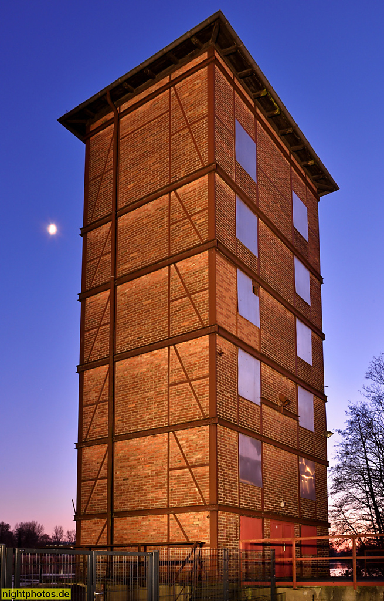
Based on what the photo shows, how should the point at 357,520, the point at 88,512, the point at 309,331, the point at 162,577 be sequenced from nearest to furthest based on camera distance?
the point at 162,577 < the point at 88,512 < the point at 309,331 < the point at 357,520

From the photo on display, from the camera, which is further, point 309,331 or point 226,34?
point 309,331

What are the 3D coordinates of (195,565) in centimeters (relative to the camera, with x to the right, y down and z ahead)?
(10, 733, 1855)

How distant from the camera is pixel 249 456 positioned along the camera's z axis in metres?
22.0

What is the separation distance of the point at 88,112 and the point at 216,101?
21.9 feet

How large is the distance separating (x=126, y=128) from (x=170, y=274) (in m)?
7.11

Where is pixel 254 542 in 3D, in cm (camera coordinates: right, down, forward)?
(196, 760, 2109)

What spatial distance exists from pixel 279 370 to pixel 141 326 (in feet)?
18.8

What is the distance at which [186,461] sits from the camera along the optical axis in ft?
67.9

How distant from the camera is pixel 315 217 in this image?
108 ft

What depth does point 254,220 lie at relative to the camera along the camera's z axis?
25.3 m

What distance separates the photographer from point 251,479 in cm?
2184

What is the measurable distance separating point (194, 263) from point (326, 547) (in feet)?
44.0

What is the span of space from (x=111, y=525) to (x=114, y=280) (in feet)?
28.4

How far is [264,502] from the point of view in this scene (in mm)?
22562

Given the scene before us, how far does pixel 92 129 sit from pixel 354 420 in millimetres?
23627

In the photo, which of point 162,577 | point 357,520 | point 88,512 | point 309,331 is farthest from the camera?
point 357,520

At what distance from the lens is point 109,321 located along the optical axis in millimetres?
24641

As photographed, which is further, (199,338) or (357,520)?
(357,520)

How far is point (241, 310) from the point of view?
907 inches

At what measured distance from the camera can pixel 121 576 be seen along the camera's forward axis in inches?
624

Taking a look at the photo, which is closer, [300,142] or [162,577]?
[162,577]

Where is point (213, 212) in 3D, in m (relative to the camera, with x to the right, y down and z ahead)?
(0.70, -2.93, 22.25)
